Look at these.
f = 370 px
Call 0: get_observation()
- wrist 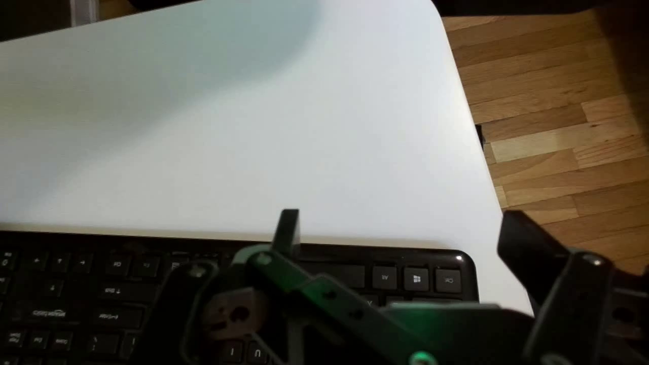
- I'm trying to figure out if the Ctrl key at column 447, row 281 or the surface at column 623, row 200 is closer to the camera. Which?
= Ctrl key at column 447, row 281
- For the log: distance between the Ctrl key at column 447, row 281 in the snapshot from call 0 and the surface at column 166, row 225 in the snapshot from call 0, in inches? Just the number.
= 9
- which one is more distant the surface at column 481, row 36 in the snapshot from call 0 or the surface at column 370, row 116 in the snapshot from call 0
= surface at column 481, row 36 in the snapshot from call 0
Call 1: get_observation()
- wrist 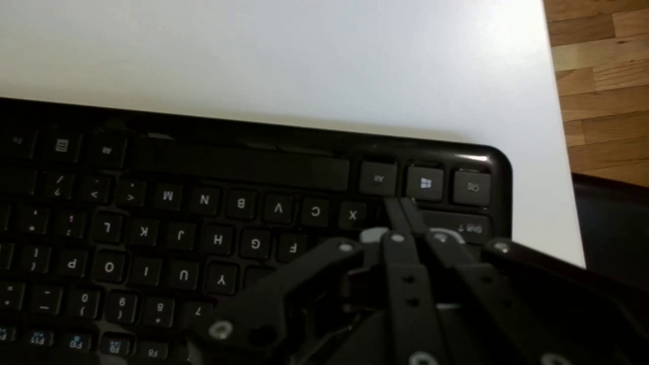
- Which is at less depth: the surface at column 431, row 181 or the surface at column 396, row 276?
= surface at column 396, row 276
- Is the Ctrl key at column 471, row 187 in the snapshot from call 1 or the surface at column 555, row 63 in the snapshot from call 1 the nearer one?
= Ctrl key at column 471, row 187 in the snapshot from call 1
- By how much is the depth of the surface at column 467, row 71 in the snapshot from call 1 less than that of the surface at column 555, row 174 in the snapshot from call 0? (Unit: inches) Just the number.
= 32
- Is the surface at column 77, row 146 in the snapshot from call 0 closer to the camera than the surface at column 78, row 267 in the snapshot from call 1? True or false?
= false
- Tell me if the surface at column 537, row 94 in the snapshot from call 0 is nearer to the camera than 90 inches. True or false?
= true
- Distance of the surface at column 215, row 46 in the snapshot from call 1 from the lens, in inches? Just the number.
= 8
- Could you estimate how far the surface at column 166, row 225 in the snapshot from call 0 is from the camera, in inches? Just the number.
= 13
